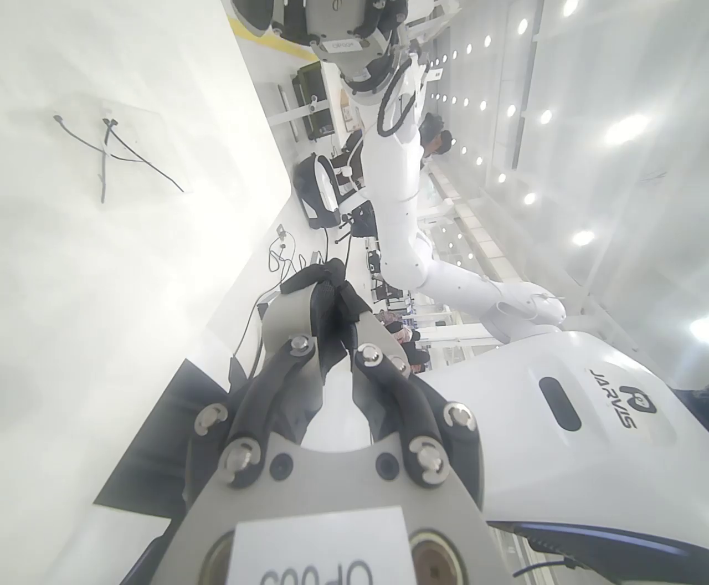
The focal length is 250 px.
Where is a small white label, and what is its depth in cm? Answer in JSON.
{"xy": [348, 45], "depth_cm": 22.8}
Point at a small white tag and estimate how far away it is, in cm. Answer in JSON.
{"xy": [363, 547], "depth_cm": 4.5}
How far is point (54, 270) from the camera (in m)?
0.222
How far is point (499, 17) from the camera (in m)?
4.554
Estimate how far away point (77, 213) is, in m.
0.244
